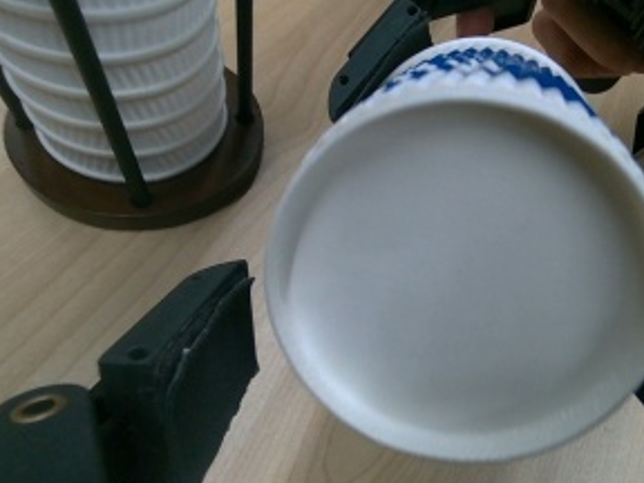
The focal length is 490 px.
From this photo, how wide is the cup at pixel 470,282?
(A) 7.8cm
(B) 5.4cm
(B)
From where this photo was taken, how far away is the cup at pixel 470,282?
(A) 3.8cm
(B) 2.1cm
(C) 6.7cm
(C)
